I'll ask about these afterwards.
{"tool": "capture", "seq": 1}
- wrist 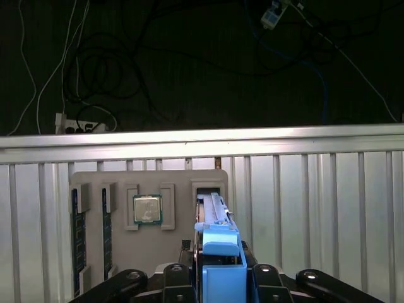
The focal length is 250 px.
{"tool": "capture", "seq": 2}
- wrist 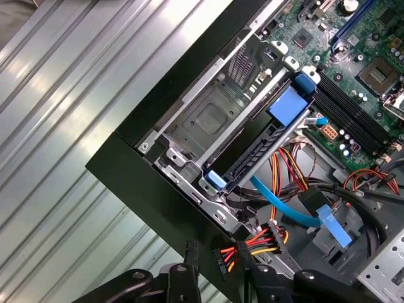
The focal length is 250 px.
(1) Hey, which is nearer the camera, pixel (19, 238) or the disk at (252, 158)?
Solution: The disk at (252, 158).
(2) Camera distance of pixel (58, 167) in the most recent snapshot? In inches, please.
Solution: About 14.6 in.
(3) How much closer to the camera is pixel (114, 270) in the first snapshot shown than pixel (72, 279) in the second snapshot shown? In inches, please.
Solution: 2.0 in.
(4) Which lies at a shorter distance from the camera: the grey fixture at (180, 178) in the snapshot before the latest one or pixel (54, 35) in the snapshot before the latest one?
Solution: The grey fixture at (180, 178) in the snapshot before the latest one.
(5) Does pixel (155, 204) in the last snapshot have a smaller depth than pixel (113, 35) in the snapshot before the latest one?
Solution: Yes.
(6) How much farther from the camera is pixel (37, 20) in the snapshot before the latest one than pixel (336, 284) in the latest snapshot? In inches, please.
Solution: 42.1 in.
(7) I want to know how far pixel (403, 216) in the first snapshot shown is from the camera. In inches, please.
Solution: About 13.6 in.
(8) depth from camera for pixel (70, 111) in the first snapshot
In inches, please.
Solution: About 46.0 in.
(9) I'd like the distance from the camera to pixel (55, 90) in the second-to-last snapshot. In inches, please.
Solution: About 46.1 in.
